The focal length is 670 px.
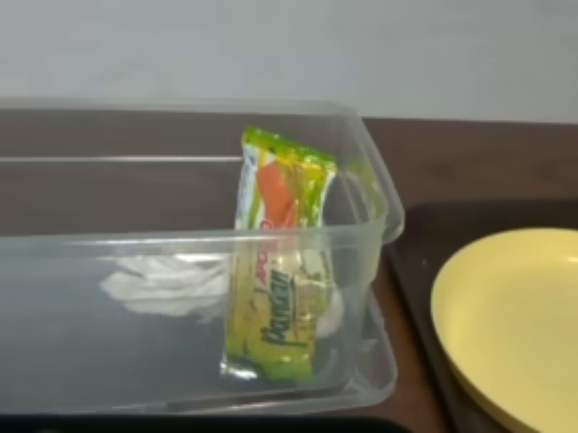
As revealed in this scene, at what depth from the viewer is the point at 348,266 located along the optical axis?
0.281 metres

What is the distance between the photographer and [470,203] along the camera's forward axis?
458 millimetres

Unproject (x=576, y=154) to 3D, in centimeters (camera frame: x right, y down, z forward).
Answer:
(25.7, -5.6, 56.7)

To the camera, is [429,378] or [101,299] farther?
[429,378]

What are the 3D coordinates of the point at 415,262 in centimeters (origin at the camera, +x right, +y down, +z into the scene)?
(8.0, 2.9, 41.2)

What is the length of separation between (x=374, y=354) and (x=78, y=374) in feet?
0.460

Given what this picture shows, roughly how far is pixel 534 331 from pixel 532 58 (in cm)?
32.8

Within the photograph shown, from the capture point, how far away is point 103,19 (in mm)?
568

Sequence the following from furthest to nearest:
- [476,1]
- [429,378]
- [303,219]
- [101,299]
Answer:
[476,1], [303,219], [429,378], [101,299]

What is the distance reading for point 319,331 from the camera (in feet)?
0.978

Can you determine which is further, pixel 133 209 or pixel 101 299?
pixel 133 209

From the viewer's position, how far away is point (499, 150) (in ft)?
1.866

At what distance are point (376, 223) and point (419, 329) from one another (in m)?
0.110

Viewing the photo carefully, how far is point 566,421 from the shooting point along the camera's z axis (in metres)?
0.300

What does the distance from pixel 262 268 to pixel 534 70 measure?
1.416 feet

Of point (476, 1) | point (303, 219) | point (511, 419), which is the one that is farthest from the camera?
point (476, 1)

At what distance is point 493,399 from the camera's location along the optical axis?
0.299m

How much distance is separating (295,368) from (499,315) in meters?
0.130

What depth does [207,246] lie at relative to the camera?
0.261 m

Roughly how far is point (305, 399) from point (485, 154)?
32.7 centimetres

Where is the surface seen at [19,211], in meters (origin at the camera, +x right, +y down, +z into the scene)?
(-0.145, -0.002, 0.377)

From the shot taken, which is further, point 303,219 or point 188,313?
point 303,219

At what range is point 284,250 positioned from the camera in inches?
10.58
